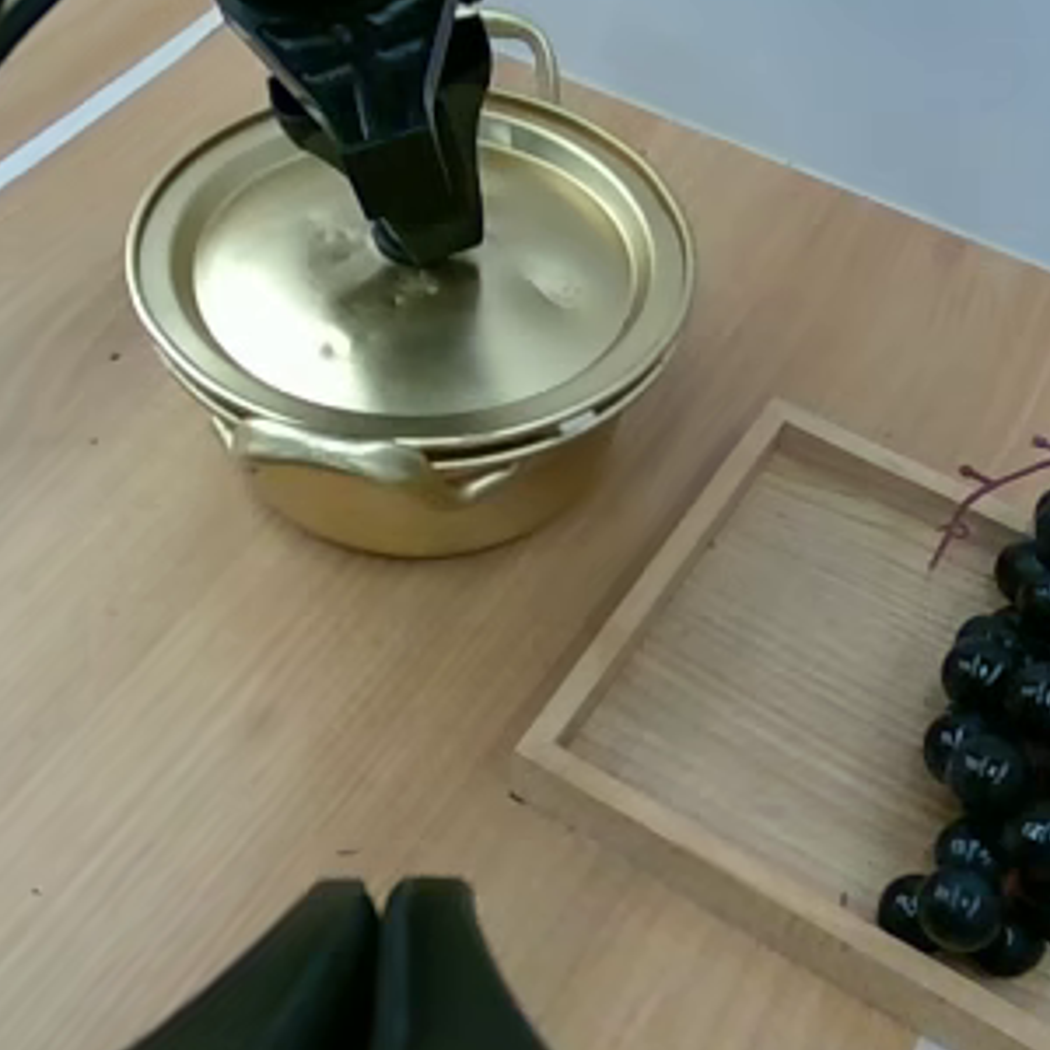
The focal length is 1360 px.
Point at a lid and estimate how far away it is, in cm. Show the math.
Pixel: (271, 299)
Endpoints: (136, 306), (690, 249)
Apparent size = √((690 - 136)² + (306 - 249)²) = 557 px
True size ≈ 16.6 cm
Distance from the camera = focal length · true size / apparent size = 1360 · 16.6 / 557 = 40.5 cm
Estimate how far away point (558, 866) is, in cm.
37.2
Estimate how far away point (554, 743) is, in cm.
36.7
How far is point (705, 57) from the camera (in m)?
0.55
